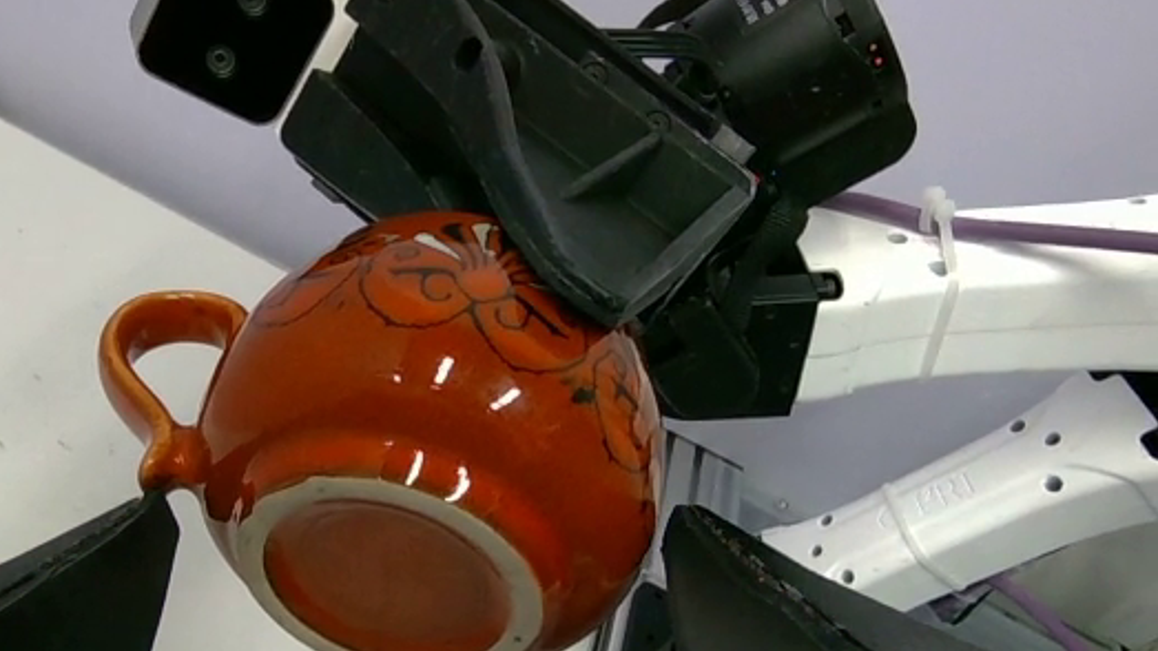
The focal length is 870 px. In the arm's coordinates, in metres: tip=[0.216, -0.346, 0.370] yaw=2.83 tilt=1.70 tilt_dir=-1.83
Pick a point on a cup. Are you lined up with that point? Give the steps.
Cup: pixel (417, 457)
Spot straight below the gripper: (416, 520)
Gap right in the picture ~ -0.009 m
Gap up in the picture ~ -0.012 m (as if seen from straight overhead; perspective puts the point's pixel above the landing spot)
Picture right, in the arm's axes = (cos(yaw), sin(yaw)) = (cos(2.83), sin(2.83)) = (-0.952, 0.307)
Picture up, in the arm's axes = (-sin(yaw), cos(yaw)) = (-0.307, -0.952)
Move = gap right * picture right + gap up * picture up = -0.009 * (-0.952, 0.307) + (-0.012) * (-0.307, -0.952) = (0.012, 0.009) m
Target = tip + move = (0.216, -0.346) + (0.012, 0.009) = (0.228, -0.337) m
Length of the move = sqrt(0.012**2 + 0.009**2) = 0.015 m
Lined up (within 0.02 m)? 0.015 < 0.02, so yes
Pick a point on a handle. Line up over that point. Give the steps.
Handle: pixel (151, 322)
Spot straight below the gripper: (416, 520)
Gap right in the picture ~ -0.055 m
Gap up in the picture ~ 0.043 m
Picture right, in the arm's axes = (cos(yaw), sin(yaw)) = (cos(2.83), sin(2.83)) = (-0.952, 0.307)
Picture up, in the arm's axes = (-sin(yaw), cos(yaw)) = (-0.307, -0.952)
Move = gap right * picture right + gap up * picture up = -0.055 * (-0.952, 0.307) + 0.043 * (-0.307, -0.952) = (0.039, -0.058) m
Target = tip + move = (0.216, -0.346) + (0.039, -0.058) = (0.255, -0.404) m
Length of the move = sqrt(0.039**2 + (-0.058)**2) = 0.070 m
Lined up to begin with (within 0.02 m)? 0.070 >= 0.02, so no
